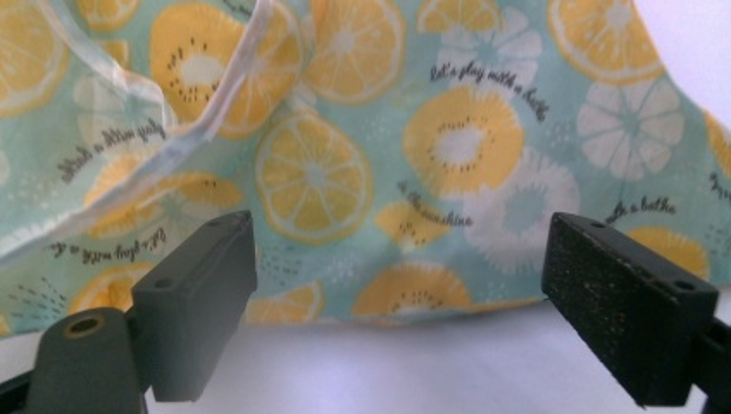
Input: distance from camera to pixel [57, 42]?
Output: Approximately 125 mm.
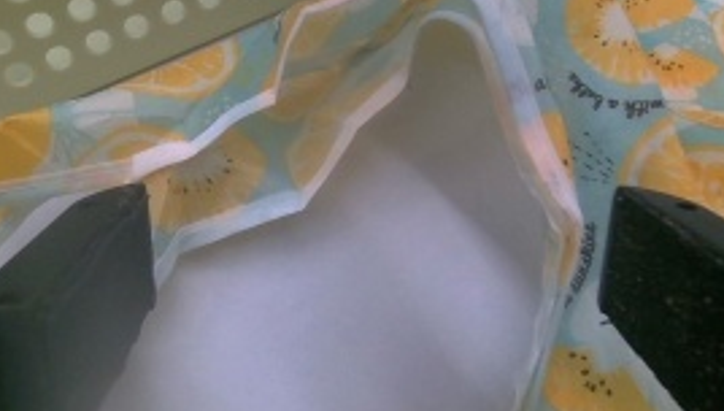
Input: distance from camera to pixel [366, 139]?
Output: Approximately 201 mm.
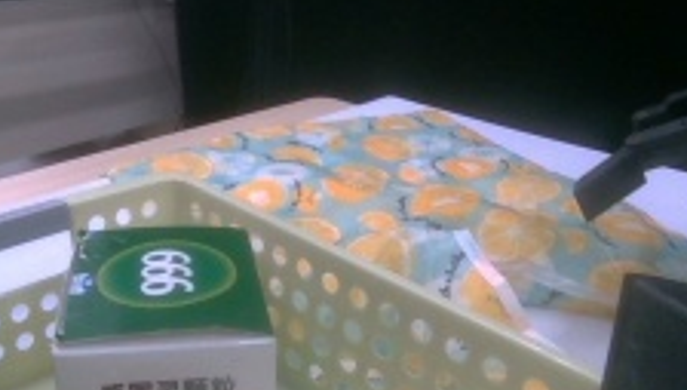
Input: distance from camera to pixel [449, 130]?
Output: Approximately 688 mm.
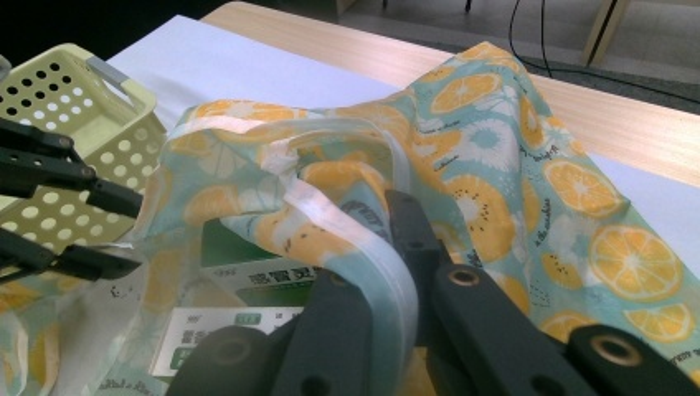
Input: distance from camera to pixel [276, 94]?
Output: Approximately 395 mm.
